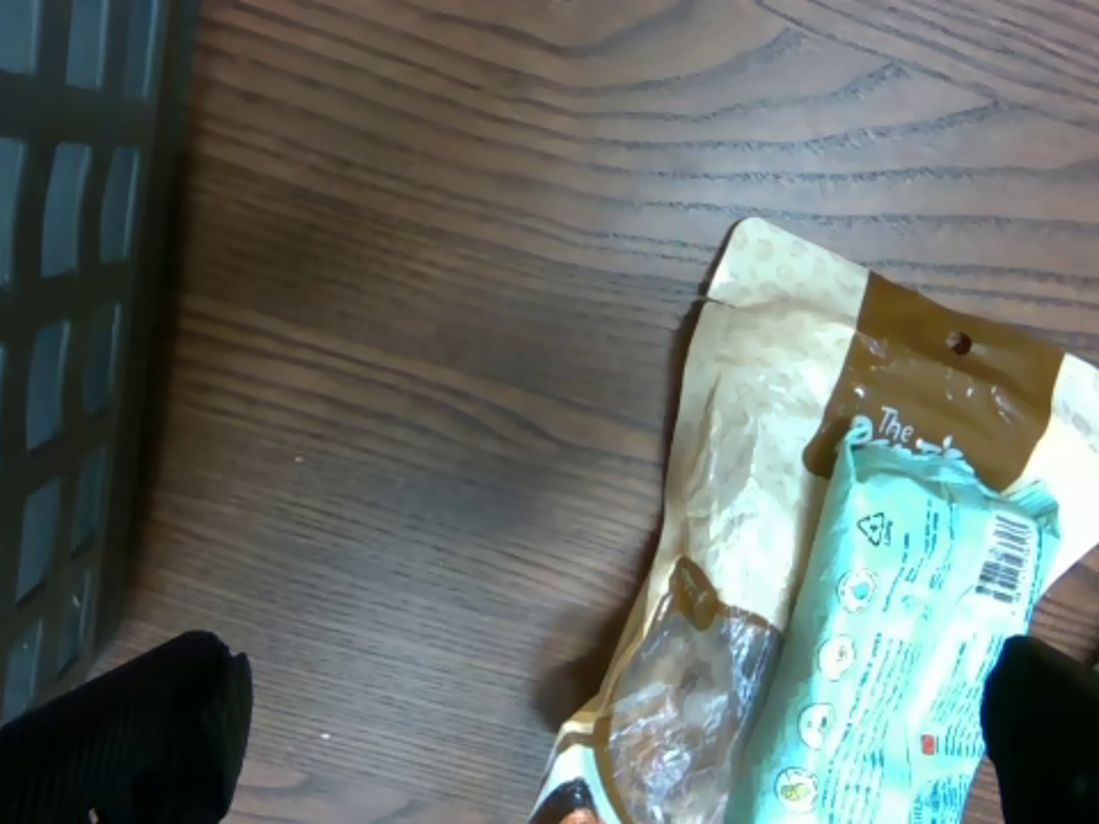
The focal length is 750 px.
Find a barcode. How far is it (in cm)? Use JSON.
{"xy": [1008, 559], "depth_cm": 21.3}
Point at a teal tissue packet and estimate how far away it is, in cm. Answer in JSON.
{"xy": [933, 557], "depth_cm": 20.5}
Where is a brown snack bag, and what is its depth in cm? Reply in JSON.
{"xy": [834, 358], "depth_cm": 21.4}
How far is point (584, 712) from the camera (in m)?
0.24
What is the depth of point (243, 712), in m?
0.10
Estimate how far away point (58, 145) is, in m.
0.14
